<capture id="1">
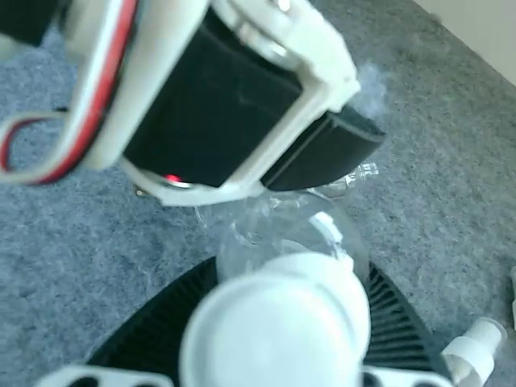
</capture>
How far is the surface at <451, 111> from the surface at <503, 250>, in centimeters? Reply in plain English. Measured point to point, the surface at <451, 111> and the surface at <503, 250> are 14.7 centimeters apart.
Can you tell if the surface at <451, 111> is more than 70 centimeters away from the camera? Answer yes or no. No
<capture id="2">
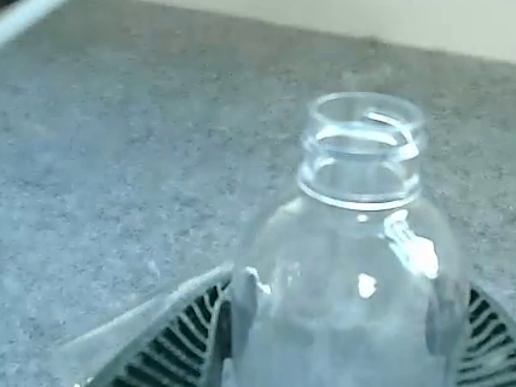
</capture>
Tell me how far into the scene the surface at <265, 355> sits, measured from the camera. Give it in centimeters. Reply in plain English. Along the camera's viewing axis, the surface at <265, 355> is 11.1 centimeters out.
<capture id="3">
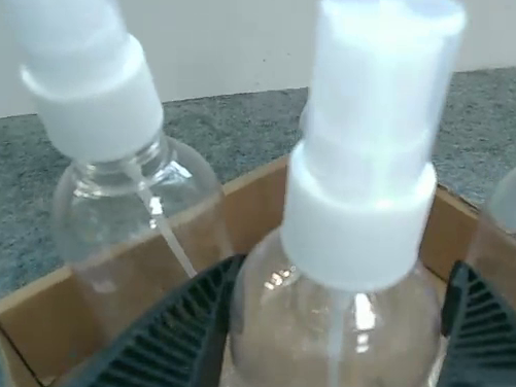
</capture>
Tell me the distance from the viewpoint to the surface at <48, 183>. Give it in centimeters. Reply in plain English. The photo places the surface at <48, 183> at a depth of 25.6 centimeters.
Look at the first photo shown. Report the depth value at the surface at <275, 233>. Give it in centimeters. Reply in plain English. The camera depth at the surface at <275, 233> is 11.2 centimeters.
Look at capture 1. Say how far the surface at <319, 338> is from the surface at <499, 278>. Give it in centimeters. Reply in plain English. The surface at <319, 338> and the surface at <499, 278> sit about 22.8 centimeters from each other.
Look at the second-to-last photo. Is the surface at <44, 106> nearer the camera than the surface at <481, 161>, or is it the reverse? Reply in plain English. Comparing the surface at <44, 106> and the surface at <481, 161>, the smaller distance from the camera belongs to the surface at <481, 161>.
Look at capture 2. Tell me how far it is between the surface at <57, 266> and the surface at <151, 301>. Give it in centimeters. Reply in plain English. The estimated distance from the surface at <151, 301> to the surface at <57, 266> is 6.3 centimeters.
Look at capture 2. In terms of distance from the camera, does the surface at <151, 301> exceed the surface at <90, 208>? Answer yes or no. No
